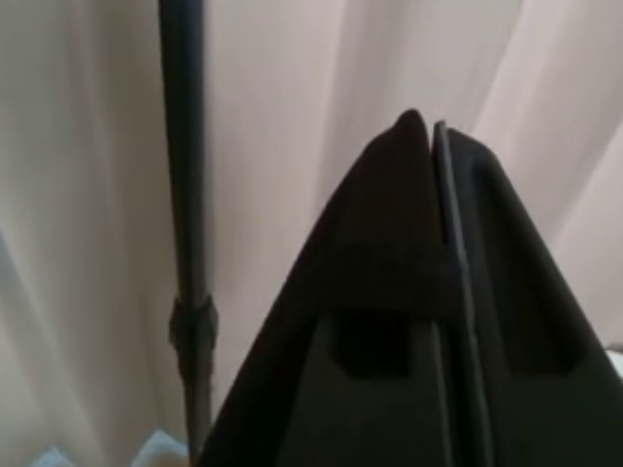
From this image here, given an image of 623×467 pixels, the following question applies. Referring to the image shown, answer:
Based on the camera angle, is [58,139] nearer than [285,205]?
Yes

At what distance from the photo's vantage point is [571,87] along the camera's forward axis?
621mm

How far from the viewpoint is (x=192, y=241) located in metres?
0.405

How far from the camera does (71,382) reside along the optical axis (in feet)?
3.028

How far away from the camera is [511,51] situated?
0.571m

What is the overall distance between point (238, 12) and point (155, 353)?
61.4 centimetres

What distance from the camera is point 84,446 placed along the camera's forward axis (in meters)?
1.120

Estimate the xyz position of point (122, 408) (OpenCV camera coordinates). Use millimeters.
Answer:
(-272, 252, 1086)

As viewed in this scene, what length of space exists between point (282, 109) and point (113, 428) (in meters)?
0.657

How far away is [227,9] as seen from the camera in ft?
1.714

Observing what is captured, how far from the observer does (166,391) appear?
1122 millimetres

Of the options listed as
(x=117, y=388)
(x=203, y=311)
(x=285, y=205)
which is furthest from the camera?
(x=117, y=388)

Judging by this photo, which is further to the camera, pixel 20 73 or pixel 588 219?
pixel 588 219

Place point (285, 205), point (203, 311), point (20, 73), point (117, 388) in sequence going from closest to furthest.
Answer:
point (203, 311) → point (20, 73) → point (285, 205) → point (117, 388)

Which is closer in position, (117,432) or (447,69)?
(447,69)

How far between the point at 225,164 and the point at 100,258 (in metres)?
0.240

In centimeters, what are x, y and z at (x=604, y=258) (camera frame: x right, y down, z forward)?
(36.5, 3.2, 86.4)

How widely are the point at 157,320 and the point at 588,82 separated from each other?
0.600 metres

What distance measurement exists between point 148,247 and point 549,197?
439 millimetres

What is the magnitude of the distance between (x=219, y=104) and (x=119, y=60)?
0.094 metres

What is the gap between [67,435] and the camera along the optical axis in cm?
111.8

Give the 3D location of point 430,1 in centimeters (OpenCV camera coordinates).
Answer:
(9.4, -18.3, 54.5)

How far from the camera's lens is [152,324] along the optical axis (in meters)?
0.958
